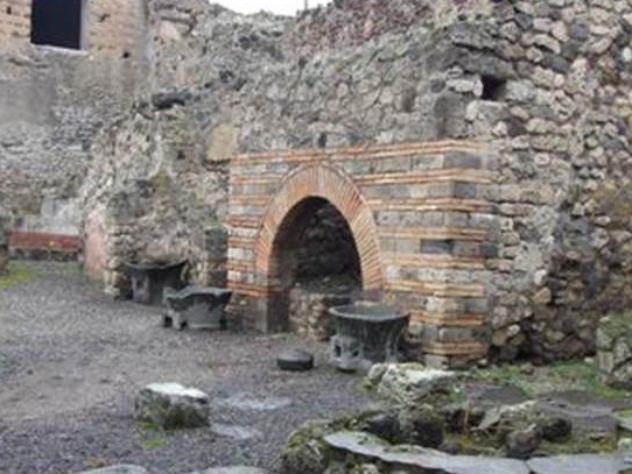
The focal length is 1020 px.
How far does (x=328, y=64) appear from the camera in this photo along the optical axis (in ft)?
34.7

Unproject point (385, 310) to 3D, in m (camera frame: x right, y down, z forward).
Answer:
(0.63, 0.67, 9.22)

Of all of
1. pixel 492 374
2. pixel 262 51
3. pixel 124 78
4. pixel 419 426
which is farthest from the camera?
pixel 124 78

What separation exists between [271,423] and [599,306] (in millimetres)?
4074

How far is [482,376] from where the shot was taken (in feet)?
28.0

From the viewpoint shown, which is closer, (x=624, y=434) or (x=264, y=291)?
(x=624, y=434)

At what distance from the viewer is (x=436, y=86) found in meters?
8.80

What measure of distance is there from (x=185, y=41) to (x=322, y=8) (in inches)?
274

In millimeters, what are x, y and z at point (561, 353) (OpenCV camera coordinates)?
(2292, 1089, 9413)

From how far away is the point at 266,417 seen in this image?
709cm

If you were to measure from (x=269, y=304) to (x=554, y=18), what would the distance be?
4.33 metres

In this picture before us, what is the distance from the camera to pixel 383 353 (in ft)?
28.9

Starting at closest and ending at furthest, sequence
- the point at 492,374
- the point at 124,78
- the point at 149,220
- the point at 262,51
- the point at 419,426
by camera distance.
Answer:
the point at 419,426, the point at 492,374, the point at 149,220, the point at 262,51, the point at 124,78

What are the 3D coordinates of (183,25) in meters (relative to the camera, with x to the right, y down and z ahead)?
(-3.14, -5.03, 24.56)

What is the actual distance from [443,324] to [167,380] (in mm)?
2419

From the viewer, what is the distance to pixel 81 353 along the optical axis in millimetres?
9797

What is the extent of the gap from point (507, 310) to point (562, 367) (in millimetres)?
749

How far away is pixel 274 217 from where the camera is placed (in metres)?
11.1

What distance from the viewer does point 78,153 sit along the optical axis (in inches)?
946

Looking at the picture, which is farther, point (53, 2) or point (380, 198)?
point (53, 2)

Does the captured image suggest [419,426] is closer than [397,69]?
Yes

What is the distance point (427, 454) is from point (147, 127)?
12.5 meters

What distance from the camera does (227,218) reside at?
1302 centimetres
